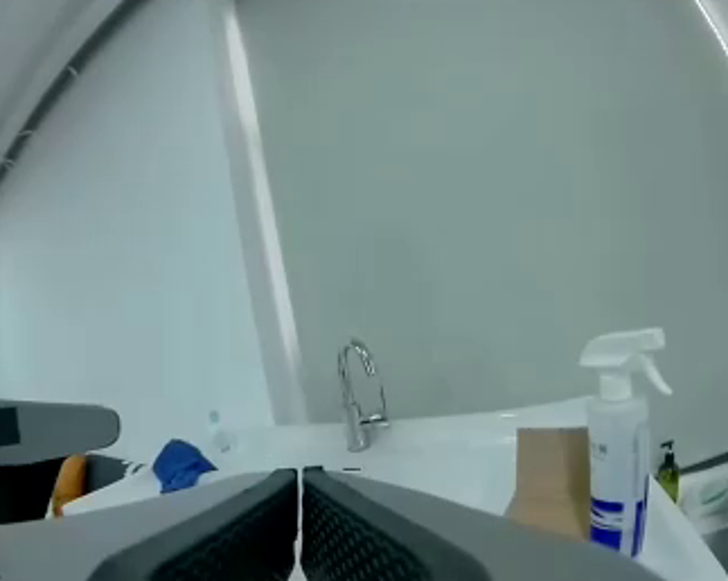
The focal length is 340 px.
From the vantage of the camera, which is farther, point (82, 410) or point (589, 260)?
point (589, 260)

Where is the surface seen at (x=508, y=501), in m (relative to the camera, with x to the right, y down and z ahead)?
(0.241, 0.330, 0.483)

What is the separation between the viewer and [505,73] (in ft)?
2.896

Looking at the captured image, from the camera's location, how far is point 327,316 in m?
1.031

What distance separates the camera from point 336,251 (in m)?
1.025

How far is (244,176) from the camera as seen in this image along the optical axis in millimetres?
1023

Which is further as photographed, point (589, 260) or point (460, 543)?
point (589, 260)

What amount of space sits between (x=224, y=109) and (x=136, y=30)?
87.5 centimetres

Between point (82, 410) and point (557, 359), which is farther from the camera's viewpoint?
point (557, 359)

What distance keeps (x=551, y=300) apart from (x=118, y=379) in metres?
1.533

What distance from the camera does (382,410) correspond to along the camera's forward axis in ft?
2.510

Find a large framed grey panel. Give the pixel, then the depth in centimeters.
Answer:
(530, 163), 87.1 centimeters

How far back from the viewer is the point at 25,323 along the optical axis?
145.8 cm

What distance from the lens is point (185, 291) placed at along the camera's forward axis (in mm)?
994

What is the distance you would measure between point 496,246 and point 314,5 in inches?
42.91

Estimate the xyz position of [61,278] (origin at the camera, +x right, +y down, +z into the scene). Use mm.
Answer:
(-1486, -79, 1285)

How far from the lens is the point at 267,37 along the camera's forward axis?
112.1 cm

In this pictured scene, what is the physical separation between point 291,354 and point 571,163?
3.191ft
